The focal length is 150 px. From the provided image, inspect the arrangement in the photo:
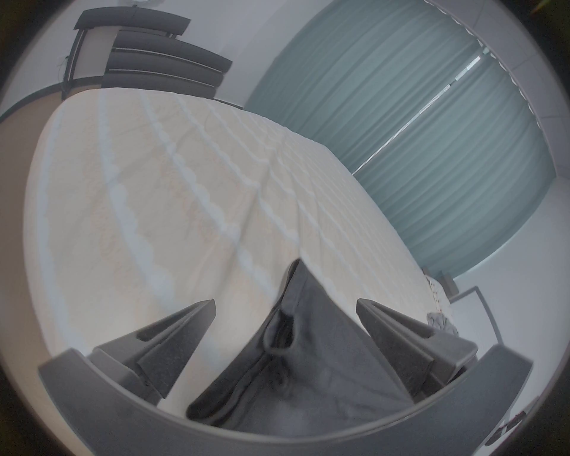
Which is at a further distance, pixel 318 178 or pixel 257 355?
pixel 318 178

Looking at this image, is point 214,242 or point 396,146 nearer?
point 214,242

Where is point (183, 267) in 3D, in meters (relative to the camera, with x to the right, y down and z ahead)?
(-0.074, 0.029, 0.100)

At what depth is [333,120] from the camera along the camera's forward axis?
4.320 ft

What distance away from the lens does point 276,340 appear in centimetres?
11.2

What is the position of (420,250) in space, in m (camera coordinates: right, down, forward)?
(1.466, 0.241, 1.315)

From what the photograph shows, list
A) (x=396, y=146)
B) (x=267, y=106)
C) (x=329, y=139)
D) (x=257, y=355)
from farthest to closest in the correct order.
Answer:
(x=267, y=106) > (x=329, y=139) > (x=396, y=146) > (x=257, y=355)

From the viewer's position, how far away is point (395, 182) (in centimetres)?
124.0

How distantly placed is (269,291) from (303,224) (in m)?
0.128

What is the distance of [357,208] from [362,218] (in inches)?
1.92

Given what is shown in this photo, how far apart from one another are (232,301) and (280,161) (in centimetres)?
30.5

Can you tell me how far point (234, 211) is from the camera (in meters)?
0.161

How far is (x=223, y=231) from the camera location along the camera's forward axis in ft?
0.458

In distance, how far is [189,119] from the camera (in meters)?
0.203

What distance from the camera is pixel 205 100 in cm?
28.8

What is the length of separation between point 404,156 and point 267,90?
1707mm

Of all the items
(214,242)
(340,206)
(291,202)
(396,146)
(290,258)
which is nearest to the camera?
(214,242)

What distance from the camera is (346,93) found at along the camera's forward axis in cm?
114.7

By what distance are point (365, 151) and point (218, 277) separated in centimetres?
163.6

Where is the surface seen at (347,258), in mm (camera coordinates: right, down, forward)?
(118, 57, 272)

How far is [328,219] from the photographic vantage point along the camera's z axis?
31.3 cm

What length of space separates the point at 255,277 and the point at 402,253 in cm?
91.7

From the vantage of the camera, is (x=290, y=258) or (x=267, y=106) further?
(x=267, y=106)
